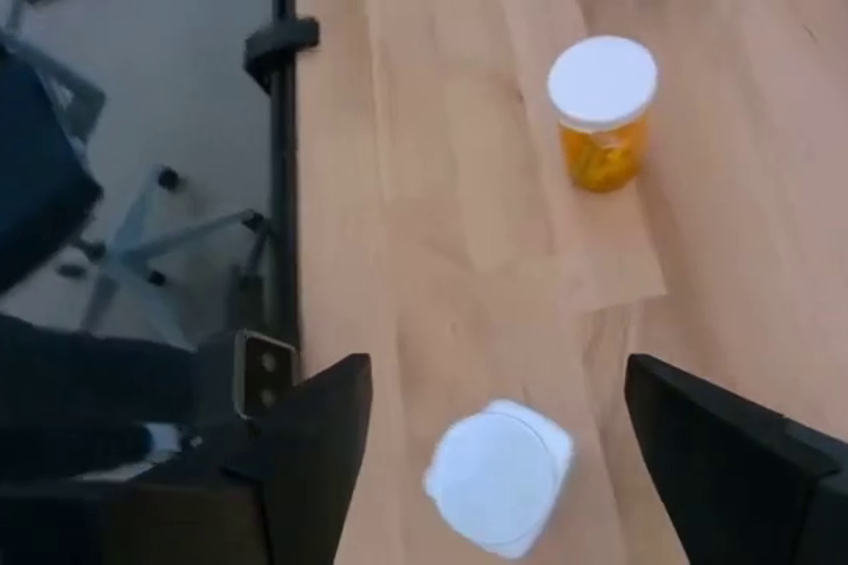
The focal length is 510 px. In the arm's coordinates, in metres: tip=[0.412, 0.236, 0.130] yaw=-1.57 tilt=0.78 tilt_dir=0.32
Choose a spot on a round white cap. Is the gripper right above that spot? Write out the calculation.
Round white cap: at (493, 473)
Going straight down, the gripper lands at: (550, 417)
Error right in the picture ~ -0.015 m
Error up in the picture ~ -0.019 m
Picture right, in the arm's axes = (cos(yaw), sin(yaw)) = (cos(-1.57), sin(-1.57)) = (0.001, -1.000)
Picture up, in the arm's axes = (-sin(yaw), cos(yaw)) = (1.000, 0.001)
Move = error right * picture right + error up * picture up = -0.015 * (0.001, -1.000) + (-0.019) * (1.000, 0.001) = (-0.019, 0.015) m
Goal = tip + move = (0.412, 0.236) + (-0.019, 0.015) = (0.393, 0.251) m
Length of the move = sqrt((-0.019)**2 + 0.015**2) = 0.024 m
Lined up (within 0.02 m)? 0.024 >= 0.02, so no
